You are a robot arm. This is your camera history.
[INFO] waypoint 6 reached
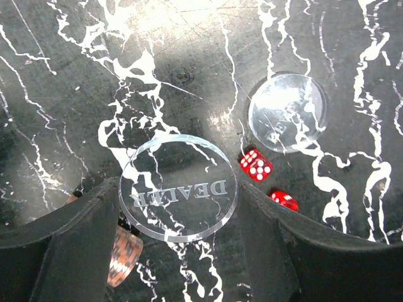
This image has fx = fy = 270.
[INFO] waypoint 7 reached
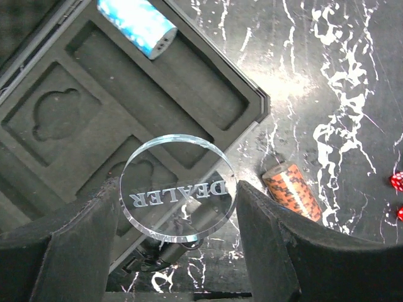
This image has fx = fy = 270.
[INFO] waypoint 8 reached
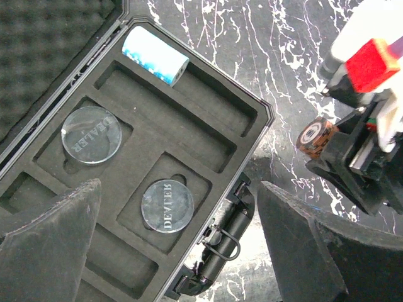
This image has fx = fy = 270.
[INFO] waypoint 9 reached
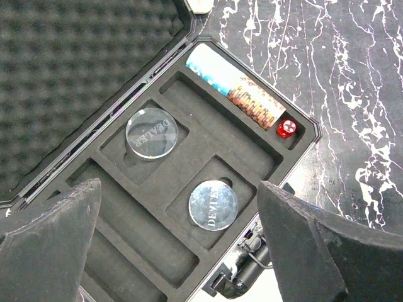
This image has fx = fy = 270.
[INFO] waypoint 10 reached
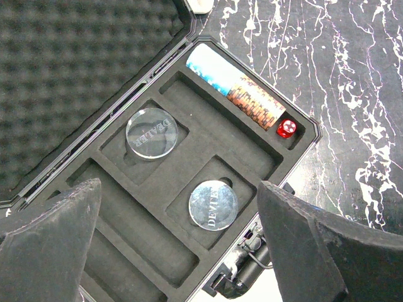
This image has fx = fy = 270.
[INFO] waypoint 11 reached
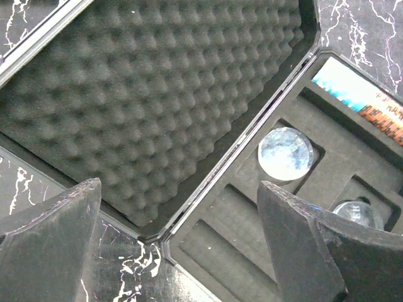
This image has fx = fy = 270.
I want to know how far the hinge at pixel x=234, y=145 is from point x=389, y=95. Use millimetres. Approximately 201mm.
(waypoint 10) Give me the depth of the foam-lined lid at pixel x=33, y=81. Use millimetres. Approximately 277mm.
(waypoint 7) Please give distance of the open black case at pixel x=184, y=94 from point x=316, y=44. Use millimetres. Approximately 174mm.
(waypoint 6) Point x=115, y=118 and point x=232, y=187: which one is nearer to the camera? Point x=232, y=187.
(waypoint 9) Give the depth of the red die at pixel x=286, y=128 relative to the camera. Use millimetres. Approximately 355mm.
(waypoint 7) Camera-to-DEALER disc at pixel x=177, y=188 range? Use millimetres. Approximately 135mm.
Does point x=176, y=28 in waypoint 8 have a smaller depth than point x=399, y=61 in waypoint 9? Yes.
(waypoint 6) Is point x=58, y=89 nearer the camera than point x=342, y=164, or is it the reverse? Point x=58, y=89.
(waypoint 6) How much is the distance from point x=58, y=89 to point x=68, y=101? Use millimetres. Approximately 11mm.
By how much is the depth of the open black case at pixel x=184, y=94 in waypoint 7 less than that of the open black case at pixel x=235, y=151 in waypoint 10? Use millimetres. 84mm.
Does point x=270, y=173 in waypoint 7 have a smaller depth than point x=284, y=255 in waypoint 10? No.
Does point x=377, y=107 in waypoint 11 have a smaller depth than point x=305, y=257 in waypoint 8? No.
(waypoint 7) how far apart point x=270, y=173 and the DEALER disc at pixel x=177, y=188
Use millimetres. Approximately 203mm.
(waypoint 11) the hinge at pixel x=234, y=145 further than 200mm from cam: Yes.
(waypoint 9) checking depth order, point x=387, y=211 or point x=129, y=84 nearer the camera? Point x=129, y=84.
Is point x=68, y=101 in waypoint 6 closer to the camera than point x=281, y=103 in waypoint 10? Yes.
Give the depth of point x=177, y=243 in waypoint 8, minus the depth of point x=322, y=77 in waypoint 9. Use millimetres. -150mm.
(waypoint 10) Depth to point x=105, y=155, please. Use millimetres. Approximately 321mm.
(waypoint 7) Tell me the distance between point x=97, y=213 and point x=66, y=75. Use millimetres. Approximately 222mm.
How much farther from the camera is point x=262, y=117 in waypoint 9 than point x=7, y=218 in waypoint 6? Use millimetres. 128mm.
